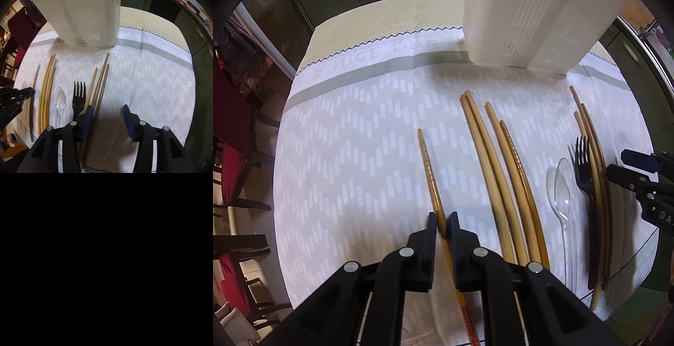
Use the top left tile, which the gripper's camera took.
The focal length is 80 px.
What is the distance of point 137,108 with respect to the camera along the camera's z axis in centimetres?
13.3

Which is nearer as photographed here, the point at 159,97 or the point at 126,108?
the point at 126,108

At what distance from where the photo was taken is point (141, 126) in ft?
0.23

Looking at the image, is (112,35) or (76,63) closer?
(112,35)

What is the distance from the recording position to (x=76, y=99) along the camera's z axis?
14.4 centimetres

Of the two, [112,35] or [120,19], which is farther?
[120,19]

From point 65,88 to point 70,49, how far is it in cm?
9.4

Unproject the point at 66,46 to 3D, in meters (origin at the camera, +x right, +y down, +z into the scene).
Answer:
(-0.100, -0.099, 0.175)

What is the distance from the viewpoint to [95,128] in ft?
0.43

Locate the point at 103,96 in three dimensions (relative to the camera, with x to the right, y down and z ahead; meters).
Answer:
(-0.005, 0.017, 0.142)

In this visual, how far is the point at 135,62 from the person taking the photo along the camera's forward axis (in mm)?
151

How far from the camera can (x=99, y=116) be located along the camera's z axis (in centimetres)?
13.5

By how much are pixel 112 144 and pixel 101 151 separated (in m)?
0.03

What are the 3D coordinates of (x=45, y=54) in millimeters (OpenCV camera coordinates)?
(-174, -91, 179)

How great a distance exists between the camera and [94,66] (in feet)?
0.51

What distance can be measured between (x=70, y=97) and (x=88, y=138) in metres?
0.09

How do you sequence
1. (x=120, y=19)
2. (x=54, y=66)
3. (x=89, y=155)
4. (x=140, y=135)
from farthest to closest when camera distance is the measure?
(x=120, y=19)
(x=54, y=66)
(x=89, y=155)
(x=140, y=135)

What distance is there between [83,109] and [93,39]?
136 millimetres

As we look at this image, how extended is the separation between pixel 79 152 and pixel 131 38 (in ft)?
0.89

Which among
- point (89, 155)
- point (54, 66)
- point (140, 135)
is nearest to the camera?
point (140, 135)

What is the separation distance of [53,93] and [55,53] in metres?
0.10

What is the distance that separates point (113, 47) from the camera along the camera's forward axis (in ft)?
0.53

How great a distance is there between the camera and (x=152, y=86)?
0.14 meters
